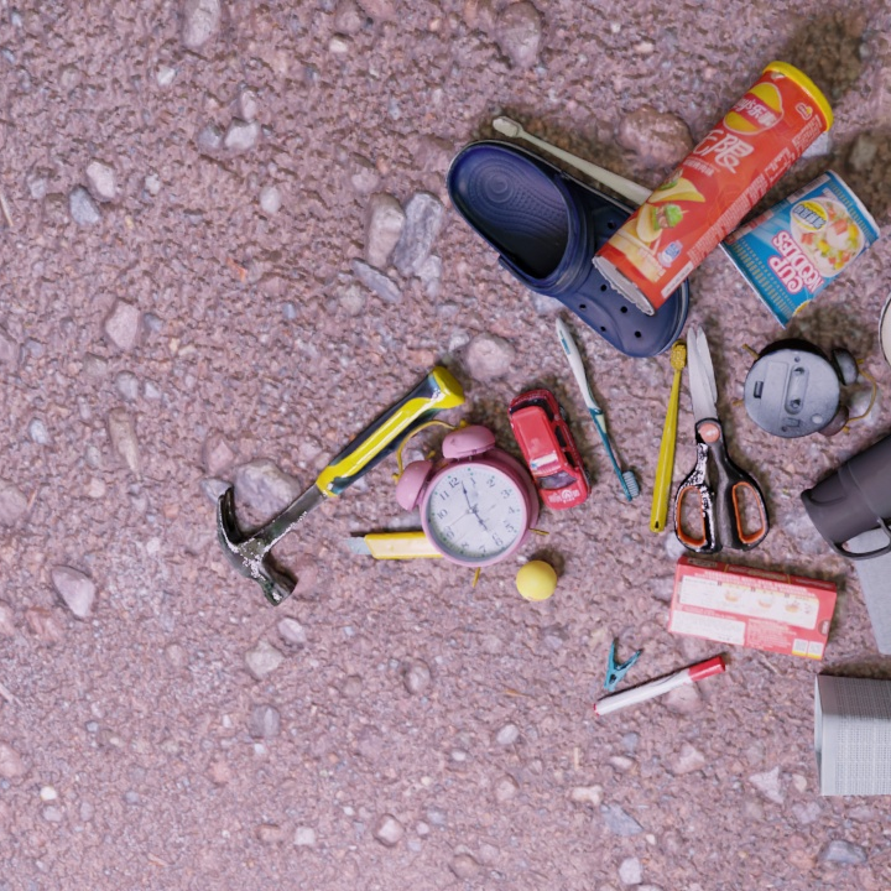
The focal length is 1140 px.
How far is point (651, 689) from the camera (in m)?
1.145
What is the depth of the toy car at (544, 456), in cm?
107.7
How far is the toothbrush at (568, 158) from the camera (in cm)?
99.3
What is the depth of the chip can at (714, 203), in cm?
91.7
